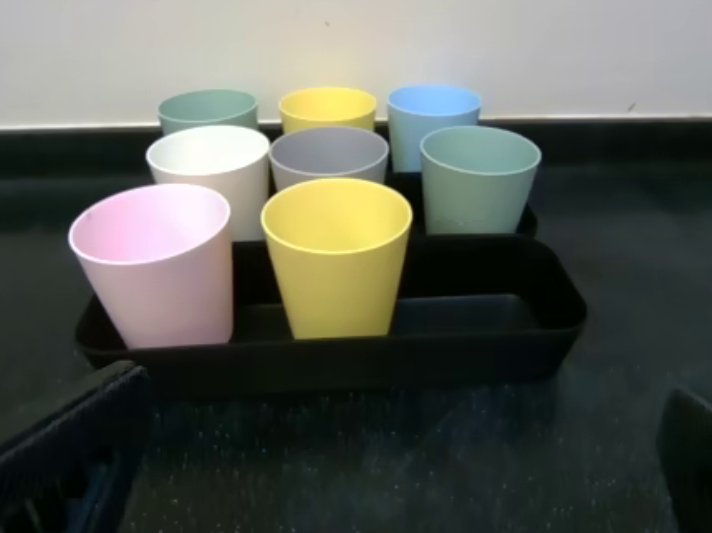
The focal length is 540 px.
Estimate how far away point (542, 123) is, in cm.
48.7
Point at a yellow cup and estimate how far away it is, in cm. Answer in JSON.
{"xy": [335, 220], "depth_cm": 31.0}
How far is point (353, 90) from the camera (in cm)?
42.4
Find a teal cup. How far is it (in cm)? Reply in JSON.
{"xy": [479, 158], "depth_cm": 36.1}
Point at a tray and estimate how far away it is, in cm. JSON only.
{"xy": [490, 305], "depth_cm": 33.7}
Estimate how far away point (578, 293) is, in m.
0.284
